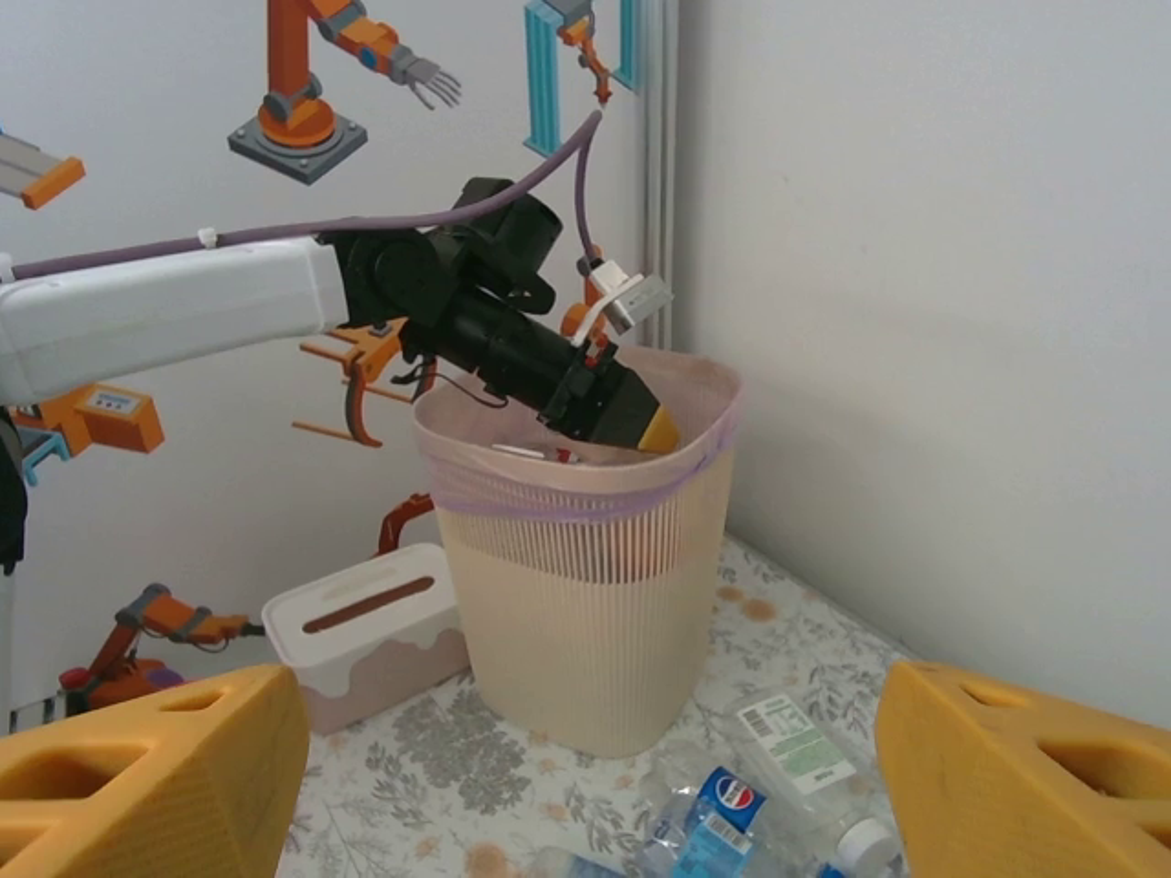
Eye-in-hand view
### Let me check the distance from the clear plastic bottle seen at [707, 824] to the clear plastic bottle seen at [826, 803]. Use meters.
approximately 0.115 meters

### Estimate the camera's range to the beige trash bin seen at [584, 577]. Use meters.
approximately 0.530 meters

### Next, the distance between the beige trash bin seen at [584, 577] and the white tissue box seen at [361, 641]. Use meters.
approximately 0.249 meters

